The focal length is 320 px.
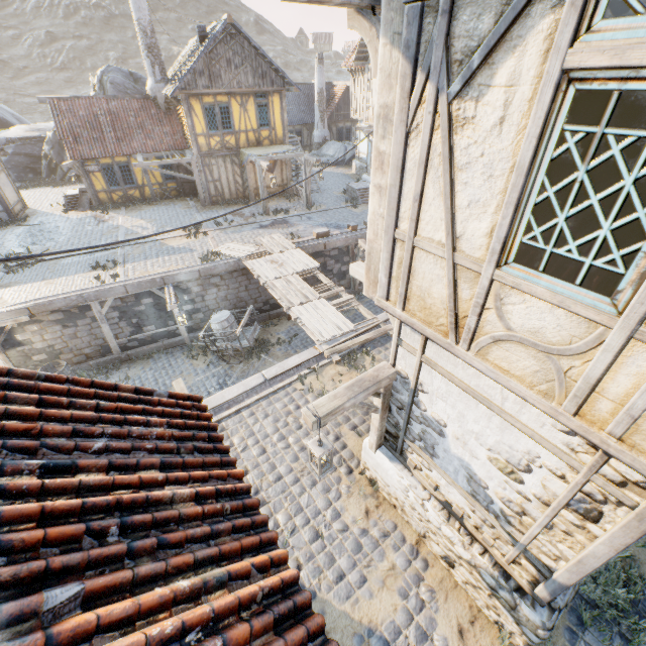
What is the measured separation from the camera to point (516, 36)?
2105 mm

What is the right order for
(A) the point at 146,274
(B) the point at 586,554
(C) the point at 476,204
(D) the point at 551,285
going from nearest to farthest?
(D) the point at 551,285 → (C) the point at 476,204 → (B) the point at 586,554 → (A) the point at 146,274

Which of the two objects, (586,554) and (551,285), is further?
(586,554)

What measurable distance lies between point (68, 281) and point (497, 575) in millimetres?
16443

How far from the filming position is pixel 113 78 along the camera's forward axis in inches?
973

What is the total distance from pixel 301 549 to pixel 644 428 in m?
5.21

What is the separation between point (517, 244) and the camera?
2.58 m

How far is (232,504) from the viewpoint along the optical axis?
3037mm

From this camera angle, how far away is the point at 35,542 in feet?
6.30

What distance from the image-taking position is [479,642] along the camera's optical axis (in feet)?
15.0

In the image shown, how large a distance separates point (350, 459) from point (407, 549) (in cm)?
184

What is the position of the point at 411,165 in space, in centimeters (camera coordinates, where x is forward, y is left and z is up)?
(311, -85, 152)

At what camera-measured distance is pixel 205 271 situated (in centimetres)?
1395

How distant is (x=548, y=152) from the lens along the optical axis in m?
2.19

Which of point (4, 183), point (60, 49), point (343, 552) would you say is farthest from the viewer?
point (60, 49)

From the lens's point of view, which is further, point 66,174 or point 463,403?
point 66,174

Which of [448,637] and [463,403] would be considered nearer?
[463,403]

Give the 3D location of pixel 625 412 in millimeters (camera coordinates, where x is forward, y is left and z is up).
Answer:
(2357, -2206, -652)

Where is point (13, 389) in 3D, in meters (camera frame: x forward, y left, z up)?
(2.78, 2.66, -0.57)

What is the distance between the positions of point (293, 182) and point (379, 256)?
67.8ft

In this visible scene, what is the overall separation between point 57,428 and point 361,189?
69.0ft

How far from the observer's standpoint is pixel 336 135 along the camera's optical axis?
32250mm

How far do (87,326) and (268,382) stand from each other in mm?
9403
